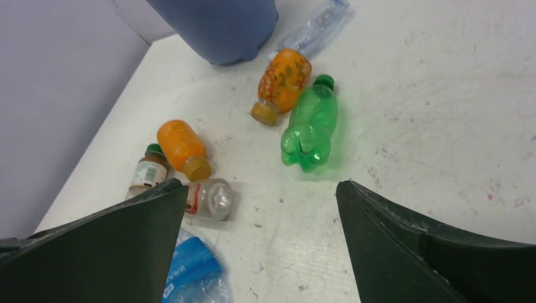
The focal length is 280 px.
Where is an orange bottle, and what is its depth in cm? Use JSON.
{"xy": [287, 74], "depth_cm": 41.3}
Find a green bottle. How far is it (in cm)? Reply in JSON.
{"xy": [306, 144], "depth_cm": 31.0}
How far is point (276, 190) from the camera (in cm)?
37.4
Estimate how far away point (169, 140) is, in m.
0.451
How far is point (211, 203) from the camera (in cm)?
35.3
